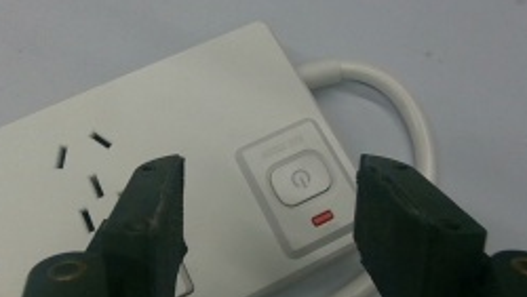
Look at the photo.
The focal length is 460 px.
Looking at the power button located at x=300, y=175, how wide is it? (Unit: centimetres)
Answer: 1.8 centimetres
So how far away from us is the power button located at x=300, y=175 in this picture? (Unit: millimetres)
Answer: 142 millimetres
